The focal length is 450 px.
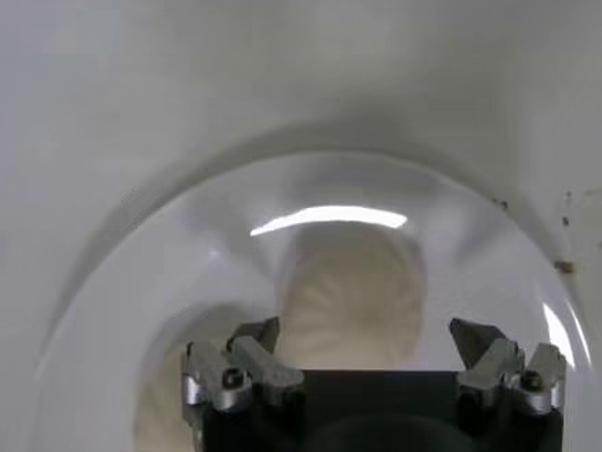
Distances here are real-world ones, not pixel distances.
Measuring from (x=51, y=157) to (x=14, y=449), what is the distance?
160 mm

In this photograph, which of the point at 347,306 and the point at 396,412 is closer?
the point at 396,412

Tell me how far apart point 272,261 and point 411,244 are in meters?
0.082

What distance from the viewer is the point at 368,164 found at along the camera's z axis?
0.840ft

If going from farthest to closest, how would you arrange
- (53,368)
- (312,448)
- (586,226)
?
(586,226) → (53,368) → (312,448)

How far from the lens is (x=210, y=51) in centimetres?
26.7

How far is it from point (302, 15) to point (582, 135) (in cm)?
19.6

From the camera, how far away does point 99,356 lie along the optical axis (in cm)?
25.0

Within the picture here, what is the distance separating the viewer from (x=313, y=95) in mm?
270

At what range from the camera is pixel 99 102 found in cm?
26.5

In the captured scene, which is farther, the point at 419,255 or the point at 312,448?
the point at 419,255

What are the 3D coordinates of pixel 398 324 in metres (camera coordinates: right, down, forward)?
(0.058, 0.058, 0.261)

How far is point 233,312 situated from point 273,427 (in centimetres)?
12.8

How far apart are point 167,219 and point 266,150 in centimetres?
6.8

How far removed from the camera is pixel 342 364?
257mm

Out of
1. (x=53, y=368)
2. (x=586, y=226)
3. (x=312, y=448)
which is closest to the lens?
(x=312, y=448)

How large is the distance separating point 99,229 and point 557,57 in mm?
301

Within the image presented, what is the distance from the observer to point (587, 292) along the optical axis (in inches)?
10.94

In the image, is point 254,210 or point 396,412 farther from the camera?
point 254,210

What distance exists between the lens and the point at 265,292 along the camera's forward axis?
0.262 m

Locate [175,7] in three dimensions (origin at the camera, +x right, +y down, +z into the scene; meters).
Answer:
(-0.072, -0.126, 0.266)

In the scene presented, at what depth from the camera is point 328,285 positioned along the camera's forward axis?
25.7 cm

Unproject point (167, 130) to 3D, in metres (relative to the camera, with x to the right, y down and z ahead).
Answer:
(-0.076, -0.055, 0.266)
